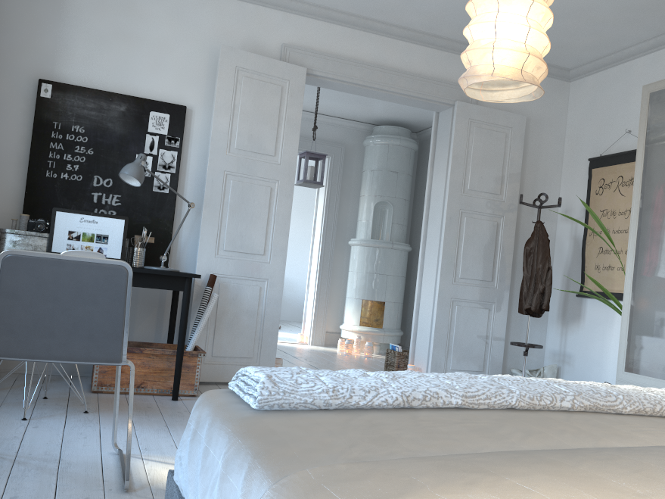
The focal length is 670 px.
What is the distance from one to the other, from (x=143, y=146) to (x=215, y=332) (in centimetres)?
137

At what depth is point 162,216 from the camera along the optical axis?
463cm

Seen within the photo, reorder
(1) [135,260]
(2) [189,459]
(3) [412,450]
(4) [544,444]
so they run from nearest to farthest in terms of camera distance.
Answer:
1. (3) [412,450]
2. (4) [544,444]
3. (2) [189,459]
4. (1) [135,260]

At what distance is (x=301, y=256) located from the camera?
40.6ft

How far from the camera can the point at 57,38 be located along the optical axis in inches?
176

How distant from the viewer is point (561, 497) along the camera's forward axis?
0.75 meters

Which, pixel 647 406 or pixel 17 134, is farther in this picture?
pixel 17 134

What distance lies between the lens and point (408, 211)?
8.17 m

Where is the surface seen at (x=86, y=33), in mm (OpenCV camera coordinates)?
(-1646, -1443, 4525)

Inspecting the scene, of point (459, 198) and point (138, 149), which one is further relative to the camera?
point (459, 198)

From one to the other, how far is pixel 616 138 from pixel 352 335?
381 centimetres

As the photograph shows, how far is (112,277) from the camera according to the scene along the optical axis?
2.29m

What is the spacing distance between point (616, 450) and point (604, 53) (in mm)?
5041

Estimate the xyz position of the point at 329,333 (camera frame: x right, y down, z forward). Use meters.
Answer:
(-0.04, 1.04, 8.29)

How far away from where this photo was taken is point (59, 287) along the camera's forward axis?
224cm

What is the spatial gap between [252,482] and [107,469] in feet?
5.96

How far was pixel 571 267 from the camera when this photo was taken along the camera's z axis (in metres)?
5.58

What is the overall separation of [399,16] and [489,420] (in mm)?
4255

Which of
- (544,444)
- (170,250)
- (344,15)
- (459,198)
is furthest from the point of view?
(459,198)

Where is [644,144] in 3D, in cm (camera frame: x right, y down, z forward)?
(186, -63, 401)

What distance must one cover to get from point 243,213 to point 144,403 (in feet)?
5.01

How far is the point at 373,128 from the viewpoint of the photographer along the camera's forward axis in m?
8.28
